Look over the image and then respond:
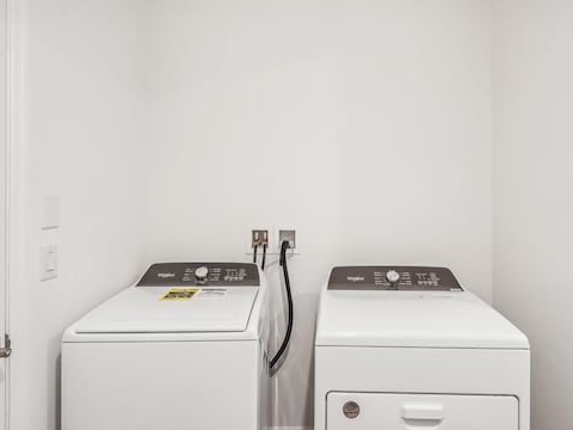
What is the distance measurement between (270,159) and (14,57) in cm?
113

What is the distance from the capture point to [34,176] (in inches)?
52.4

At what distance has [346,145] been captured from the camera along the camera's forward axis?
212 centimetres

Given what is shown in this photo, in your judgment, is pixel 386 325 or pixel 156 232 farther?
pixel 156 232

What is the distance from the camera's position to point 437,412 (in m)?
1.26

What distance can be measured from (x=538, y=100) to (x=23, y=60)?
180cm

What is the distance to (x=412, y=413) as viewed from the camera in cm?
127

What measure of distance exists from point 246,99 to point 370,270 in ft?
3.39

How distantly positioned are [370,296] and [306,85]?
1.08 metres

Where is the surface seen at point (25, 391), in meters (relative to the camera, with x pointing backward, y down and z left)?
(-1.32, 0.51, 0.76)

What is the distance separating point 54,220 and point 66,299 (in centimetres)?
28

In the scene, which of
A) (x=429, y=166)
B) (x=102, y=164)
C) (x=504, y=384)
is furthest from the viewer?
(x=429, y=166)

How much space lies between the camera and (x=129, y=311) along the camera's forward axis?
4.99 ft

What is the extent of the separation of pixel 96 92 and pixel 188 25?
0.71 meters

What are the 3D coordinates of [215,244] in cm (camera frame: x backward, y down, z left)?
(-217, 15, 35)

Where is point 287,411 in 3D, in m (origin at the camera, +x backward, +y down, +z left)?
(-2.18, 0.99, -0.01)

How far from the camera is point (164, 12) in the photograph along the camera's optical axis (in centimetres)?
217

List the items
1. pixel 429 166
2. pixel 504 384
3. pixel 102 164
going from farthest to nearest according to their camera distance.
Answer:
pixel 429 166, pixel 102 164, pixel 504 384

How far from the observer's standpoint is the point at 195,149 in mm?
2177

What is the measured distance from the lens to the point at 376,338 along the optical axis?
4.31 feet

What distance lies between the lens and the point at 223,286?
6.10ft

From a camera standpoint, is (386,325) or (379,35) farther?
(379,35)

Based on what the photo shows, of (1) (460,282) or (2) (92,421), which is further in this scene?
(1) (460,282)
